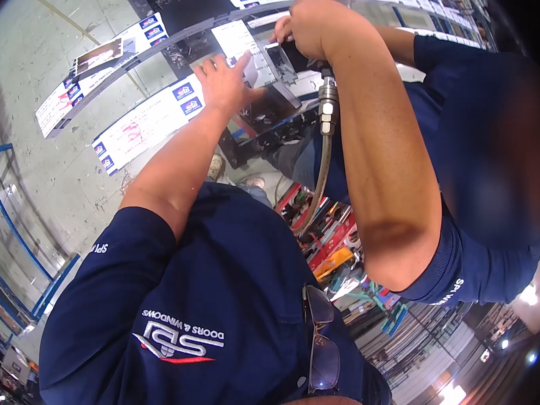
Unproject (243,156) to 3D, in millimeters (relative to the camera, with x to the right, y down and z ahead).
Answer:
(-67, -122, 535)

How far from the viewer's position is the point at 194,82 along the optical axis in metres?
0.384

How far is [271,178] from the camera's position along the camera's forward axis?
1.474 metres

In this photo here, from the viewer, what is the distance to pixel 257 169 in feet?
4.701

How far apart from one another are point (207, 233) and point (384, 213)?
0.222m

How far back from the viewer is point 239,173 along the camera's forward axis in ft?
4.516

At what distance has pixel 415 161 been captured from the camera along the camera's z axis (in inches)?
5.63

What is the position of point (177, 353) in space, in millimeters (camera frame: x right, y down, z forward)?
(-63, 108, 108)

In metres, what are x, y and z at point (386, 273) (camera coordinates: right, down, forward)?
(0.129, 0.076, 0.192)

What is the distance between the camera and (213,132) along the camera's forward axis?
33.5cm

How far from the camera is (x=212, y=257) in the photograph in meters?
0.219

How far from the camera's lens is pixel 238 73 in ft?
1.223

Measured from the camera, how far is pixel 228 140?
504mm
